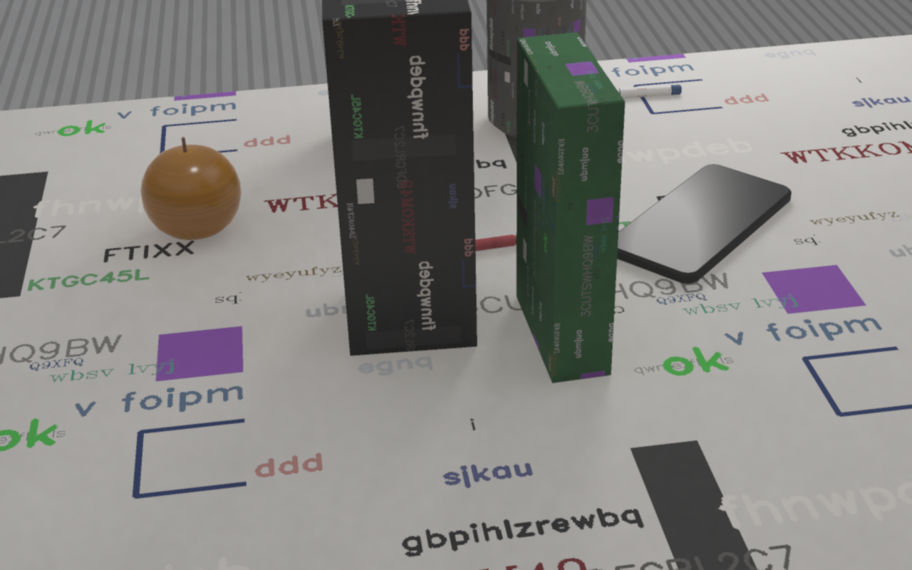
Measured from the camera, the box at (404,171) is 0.72 m away.
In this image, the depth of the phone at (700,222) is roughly 0.88 m.
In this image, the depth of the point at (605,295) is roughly 0.73 m.
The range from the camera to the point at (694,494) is 0.68 m.
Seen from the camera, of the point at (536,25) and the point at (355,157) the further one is the point at (536,25).
